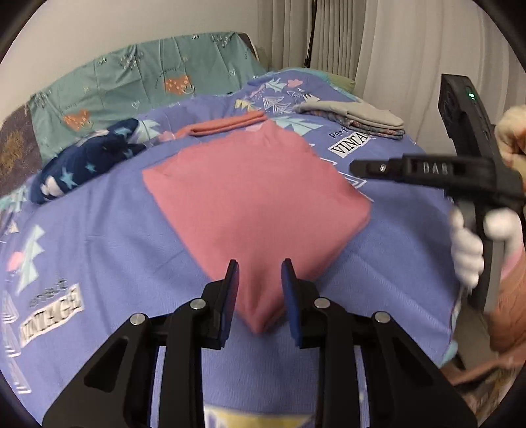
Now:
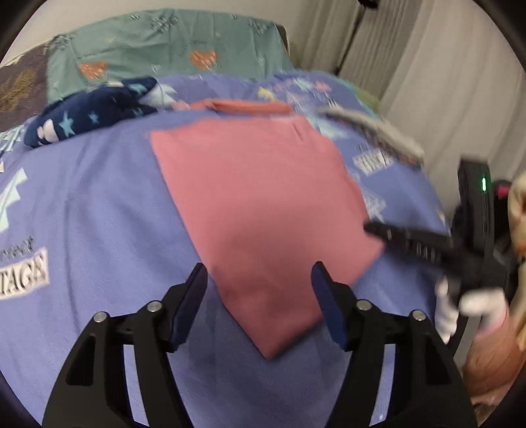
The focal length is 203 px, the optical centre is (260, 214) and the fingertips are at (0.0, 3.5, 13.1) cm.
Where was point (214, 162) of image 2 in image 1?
[198, 185]
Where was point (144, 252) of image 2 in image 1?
[156, 270]
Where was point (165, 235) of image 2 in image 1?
[170, 254]
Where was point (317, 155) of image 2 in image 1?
[291, 154]
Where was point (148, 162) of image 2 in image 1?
[145, 196]
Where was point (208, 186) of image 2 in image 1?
[196, 206]
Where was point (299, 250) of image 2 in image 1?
[283, 241]
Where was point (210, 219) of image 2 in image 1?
[202, 233]
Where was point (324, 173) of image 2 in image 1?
[300, 169]
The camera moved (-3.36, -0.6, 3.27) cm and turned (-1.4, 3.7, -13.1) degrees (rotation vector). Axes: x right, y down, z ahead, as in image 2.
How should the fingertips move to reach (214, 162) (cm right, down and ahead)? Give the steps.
Match in image 1: (198, 185)
Lens distortion: small
Without the rotation = (198, 185) rotated by (1.4, -3.7, 13.1) degrees = (192, 164)
Disparity in x = 192 - 214 = -22 px
Pixels from centre = 192 - 260 = -68 px
Depth = (focal length × move right - pixels from centre × move ahead) / disparity = (203 × (-3.36) - (-68) × 3.27) / (-22) = (-682.08 - (-222.36)) / (-22) = -459.72 / (-22) = 20.9 cm
Right of the camera ≈ -4.9 cm
Down from the camera ≈ -5.7 cm
From the fingertips = (right, down, depth) - fingertips = (-4.9, -5.7, 20.9) - (0.0, 3.5, 13.1) = (-4.9, -9.2, 7.8) cm
Is that point where the fingertips would close? no
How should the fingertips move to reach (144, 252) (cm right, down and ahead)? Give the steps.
Match in image 1: (156, 270)
Lens distortion: too large to triangulate
Depth by eye ≈ 13.6 cm
Right of the camera ≈ -8.9 cm
Down from the camera ≈ 2.9 cm
From the fingertips = (right, down, depth) - fingertips = (-8.9, 2.9, 13.6) - (0.0, 3.5, 13.1) = (-8.9, -0.6, 0.5) cm
Is that point where the fingertips would close? no
